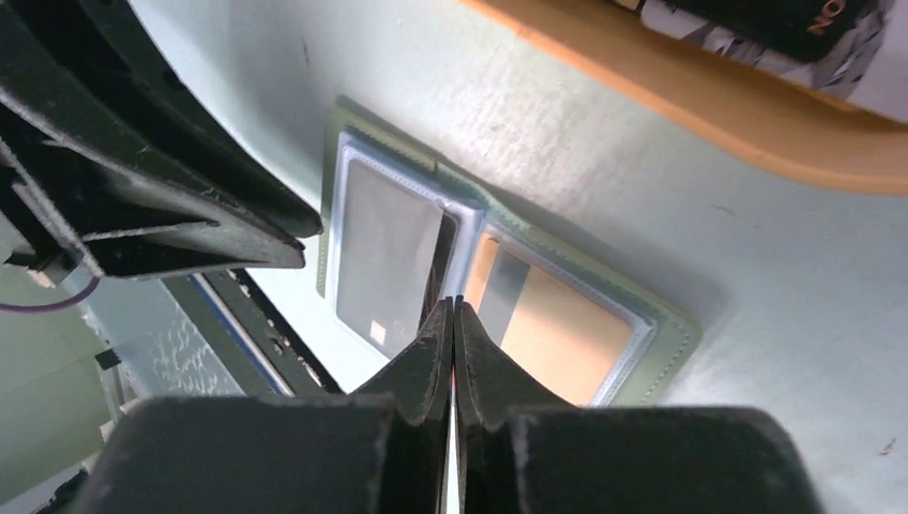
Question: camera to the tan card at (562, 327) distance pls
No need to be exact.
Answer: roughly 6 inches

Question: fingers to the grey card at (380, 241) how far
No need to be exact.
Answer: roughly 2 inches

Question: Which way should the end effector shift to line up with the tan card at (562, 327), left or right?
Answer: right

